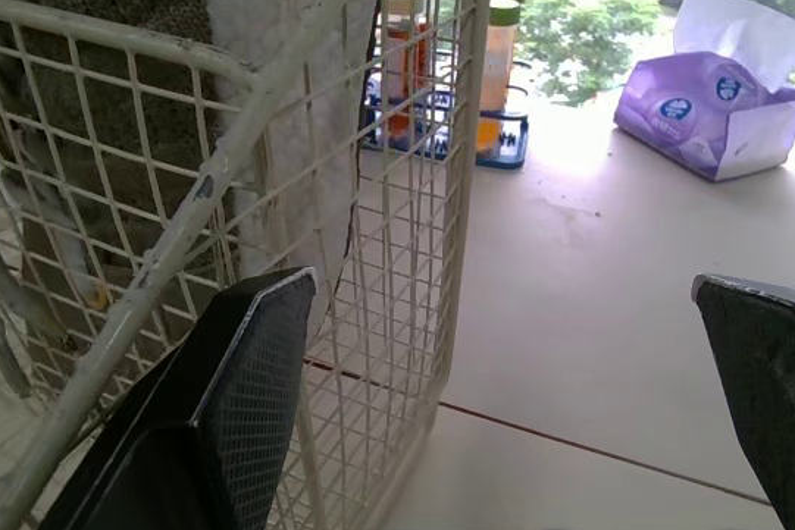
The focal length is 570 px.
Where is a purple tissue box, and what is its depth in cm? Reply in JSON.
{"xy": [695, 106], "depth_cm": 51.4}
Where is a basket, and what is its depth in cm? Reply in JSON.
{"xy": [156, 253], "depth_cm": 8.1}
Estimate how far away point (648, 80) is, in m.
0.555
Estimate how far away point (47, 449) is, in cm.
6.8
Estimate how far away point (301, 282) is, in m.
0.092
